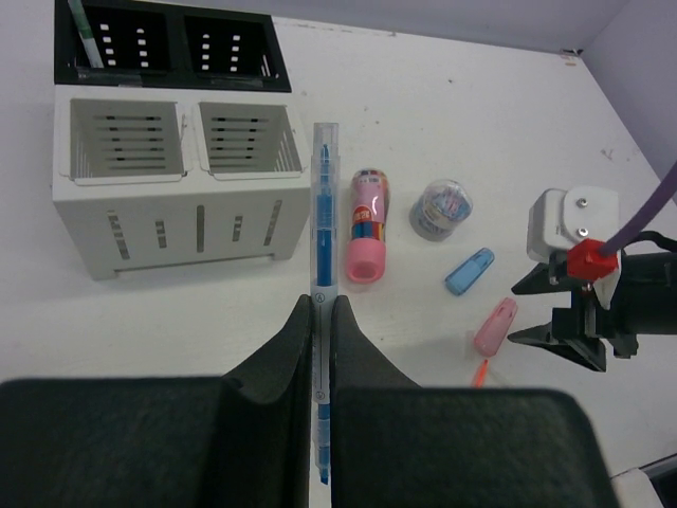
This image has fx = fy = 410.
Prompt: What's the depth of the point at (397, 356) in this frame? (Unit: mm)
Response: Its depth is about 429 mm.

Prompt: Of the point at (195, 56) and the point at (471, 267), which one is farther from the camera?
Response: The point at (471, 267) is more distant.

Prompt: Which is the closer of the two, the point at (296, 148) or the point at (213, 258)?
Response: The point at (296, 148) is nearer the lens.

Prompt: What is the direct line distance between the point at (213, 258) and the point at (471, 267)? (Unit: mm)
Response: roughly 295 mm

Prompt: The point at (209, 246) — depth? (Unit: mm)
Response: 375 mm, roughly.

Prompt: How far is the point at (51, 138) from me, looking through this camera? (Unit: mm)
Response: 426 mm or so.

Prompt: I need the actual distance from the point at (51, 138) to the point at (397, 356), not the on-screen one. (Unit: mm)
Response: Approximately 427 mm.

